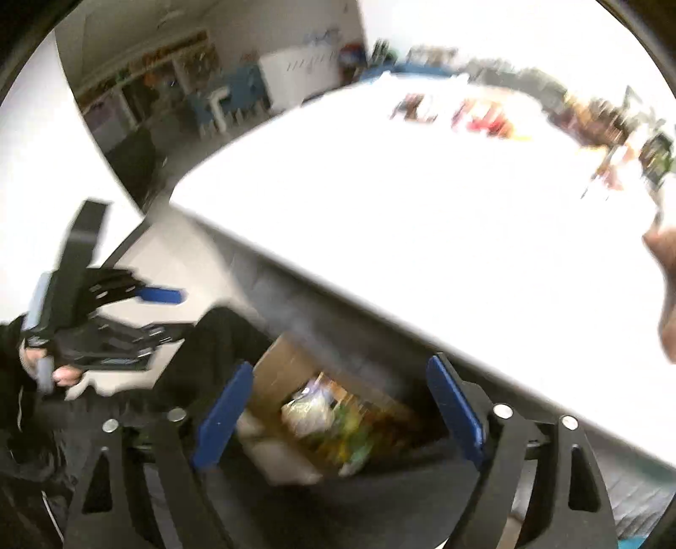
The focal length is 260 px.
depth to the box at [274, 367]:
573 millimetres
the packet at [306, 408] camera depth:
663 millimetres
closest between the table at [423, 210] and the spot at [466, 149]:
The table at [423, 210]
